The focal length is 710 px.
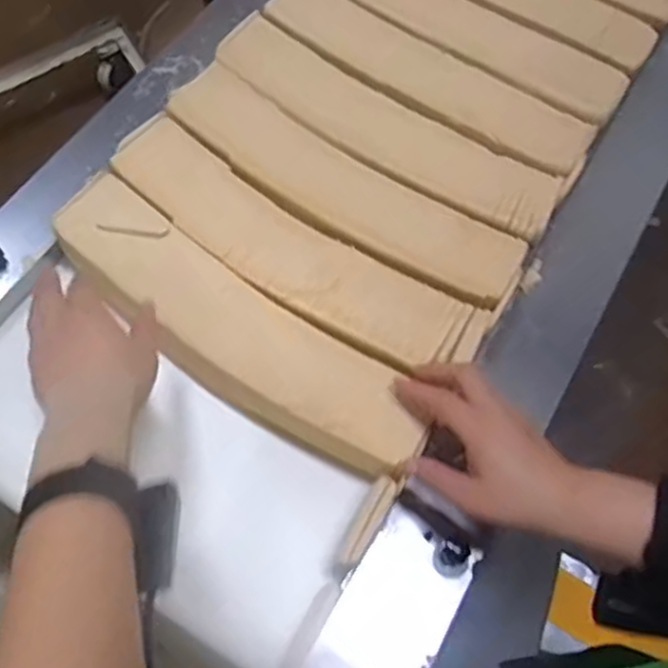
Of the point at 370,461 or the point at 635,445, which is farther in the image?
the point at 635,445

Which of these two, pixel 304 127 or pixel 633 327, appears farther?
pixel 633 327

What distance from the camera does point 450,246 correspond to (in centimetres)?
63.7

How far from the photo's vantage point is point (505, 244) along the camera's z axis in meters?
0.65

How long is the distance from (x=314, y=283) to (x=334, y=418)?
11.9 centimetres

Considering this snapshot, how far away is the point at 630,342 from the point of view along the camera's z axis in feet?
5.61

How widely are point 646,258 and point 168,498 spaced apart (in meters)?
1.59

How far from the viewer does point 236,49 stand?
0.71 m

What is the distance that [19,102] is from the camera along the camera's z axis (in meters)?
1.83

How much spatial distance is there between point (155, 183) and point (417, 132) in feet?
0.82

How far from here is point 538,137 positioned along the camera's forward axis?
699mm

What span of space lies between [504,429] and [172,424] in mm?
281

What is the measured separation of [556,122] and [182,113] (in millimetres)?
367

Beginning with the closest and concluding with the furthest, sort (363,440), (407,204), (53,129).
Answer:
(363,440)
(407,204)
(53,129)

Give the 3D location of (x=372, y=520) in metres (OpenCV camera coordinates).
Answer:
(0.029, 0.140, 0.536)

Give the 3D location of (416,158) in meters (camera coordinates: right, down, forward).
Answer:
(0.077, -0.164, 0.670)

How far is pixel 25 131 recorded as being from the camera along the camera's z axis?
1.87m

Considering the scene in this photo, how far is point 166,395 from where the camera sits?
0.62 metres

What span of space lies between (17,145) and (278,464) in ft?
5.29

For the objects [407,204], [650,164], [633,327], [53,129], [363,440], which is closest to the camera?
[363,440]

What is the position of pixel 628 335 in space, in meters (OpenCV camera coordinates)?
(0.705, 0.003, 1.712)

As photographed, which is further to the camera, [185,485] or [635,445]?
[635,445]

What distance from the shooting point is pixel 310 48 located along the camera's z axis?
0.73 m
